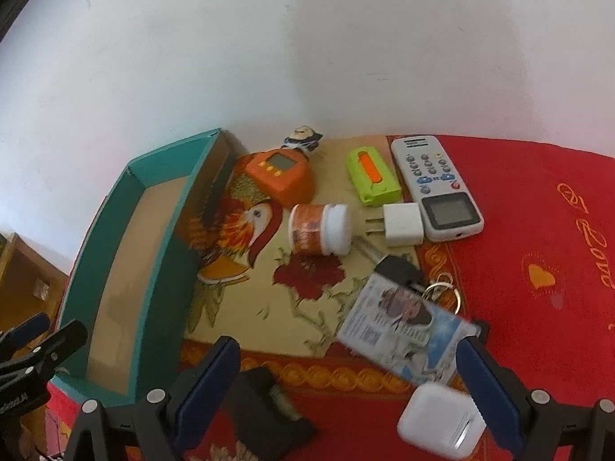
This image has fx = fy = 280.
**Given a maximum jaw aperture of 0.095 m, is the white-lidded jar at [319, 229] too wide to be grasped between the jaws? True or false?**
false

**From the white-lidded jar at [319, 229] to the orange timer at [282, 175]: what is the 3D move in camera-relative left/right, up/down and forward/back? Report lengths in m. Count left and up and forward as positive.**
(0.037, 0.053, 0.031)

